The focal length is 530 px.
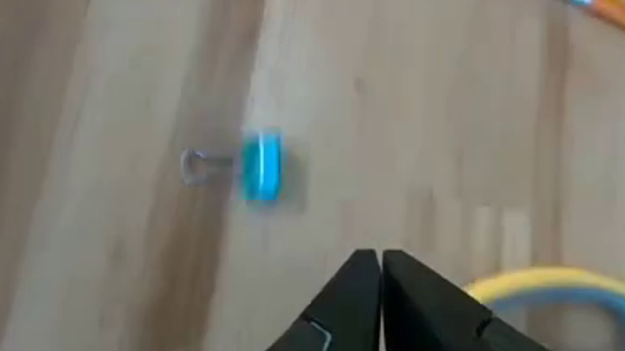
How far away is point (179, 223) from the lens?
140mm

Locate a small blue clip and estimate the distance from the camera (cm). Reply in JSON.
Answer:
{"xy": [259, 164], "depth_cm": 14.3}

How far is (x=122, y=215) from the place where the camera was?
0.450 ft

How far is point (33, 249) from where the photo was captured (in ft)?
0.432

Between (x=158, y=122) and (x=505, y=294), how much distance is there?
0.351ft

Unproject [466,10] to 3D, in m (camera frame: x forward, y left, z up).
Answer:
(0.168, -0.050, 0.053)

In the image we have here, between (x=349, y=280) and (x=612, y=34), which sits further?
(x=612, y=34)

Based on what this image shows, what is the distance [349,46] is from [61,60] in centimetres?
7.9

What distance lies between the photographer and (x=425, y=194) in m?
0.154

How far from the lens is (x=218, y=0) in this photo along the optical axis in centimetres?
15.2

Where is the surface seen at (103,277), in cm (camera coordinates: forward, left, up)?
(13.4, 5.2, -2.5)

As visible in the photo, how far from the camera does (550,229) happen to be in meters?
0.161

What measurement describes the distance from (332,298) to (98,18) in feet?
0.352

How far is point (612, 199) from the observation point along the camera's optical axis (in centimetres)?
16.7

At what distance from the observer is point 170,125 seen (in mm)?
144

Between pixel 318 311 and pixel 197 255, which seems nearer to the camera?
pixel 318 311
